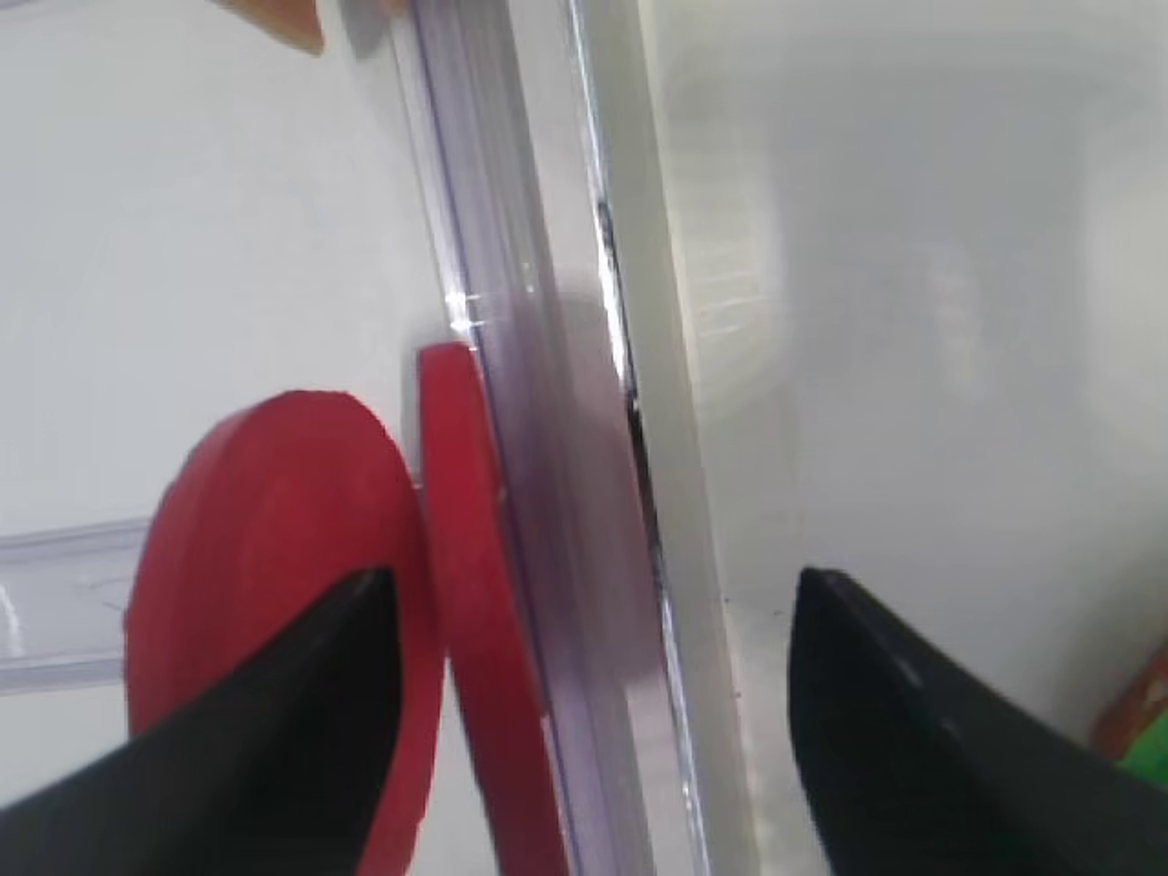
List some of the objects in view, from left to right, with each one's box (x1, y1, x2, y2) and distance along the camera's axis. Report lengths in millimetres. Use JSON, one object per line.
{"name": "clear plastic bin", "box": [0, 0, 741, 876], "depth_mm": 178}
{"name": "red oval object", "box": [126, 392, 443, 876], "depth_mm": 125}

